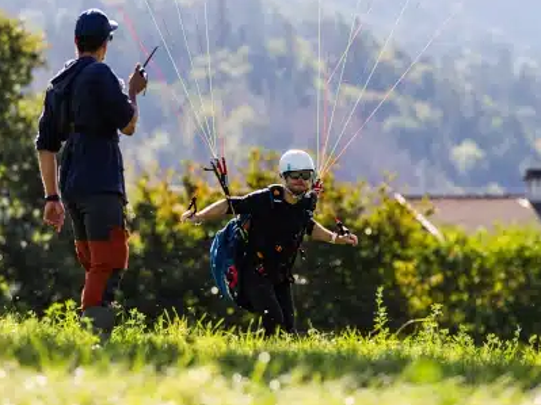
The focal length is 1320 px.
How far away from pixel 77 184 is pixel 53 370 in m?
2.97

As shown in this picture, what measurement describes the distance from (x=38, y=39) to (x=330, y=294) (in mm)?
7145

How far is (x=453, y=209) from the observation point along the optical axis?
63.7 metres

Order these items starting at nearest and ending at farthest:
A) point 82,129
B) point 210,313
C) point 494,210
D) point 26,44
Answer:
point 82,129 → point 210,313 → point 26,44 → point 494,210

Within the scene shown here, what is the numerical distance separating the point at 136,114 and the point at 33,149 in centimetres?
1242

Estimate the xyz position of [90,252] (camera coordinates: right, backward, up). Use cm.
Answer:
(-120, -881, -33)

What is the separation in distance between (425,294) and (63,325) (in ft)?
35.3

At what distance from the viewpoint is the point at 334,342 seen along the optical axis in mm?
9493

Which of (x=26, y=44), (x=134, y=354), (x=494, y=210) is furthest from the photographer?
(x=494, y=210)

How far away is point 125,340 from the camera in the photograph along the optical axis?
789 cm

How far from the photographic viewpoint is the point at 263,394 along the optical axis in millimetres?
5480

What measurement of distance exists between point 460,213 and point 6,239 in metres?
44.2

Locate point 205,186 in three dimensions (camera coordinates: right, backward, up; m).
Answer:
(-0.93, -18.83, 0.23)

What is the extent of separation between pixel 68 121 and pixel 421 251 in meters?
10.8

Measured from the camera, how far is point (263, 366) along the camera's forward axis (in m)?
6.27

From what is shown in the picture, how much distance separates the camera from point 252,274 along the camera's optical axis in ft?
33.4

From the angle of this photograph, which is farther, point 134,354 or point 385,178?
point 385,178

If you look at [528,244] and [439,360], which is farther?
[528,244]

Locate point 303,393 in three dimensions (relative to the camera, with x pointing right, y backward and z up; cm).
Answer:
(14, -549, -79)

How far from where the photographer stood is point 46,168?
28.9 feet

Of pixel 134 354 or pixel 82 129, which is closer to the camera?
pixel 134 354

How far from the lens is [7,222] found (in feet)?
68.5

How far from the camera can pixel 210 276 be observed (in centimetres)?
1805
